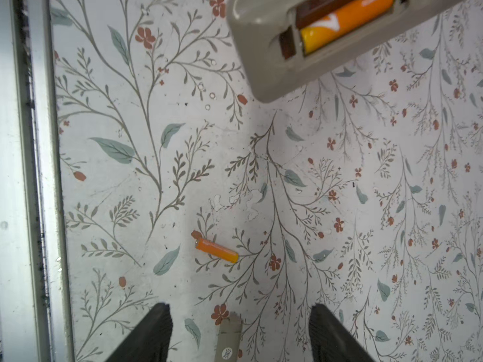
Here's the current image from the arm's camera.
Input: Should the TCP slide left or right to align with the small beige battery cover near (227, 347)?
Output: left
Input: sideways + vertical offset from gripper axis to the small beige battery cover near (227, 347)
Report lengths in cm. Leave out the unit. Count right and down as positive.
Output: -1.1, 14.2
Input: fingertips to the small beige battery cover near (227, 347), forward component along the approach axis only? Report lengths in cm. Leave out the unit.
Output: 6.9
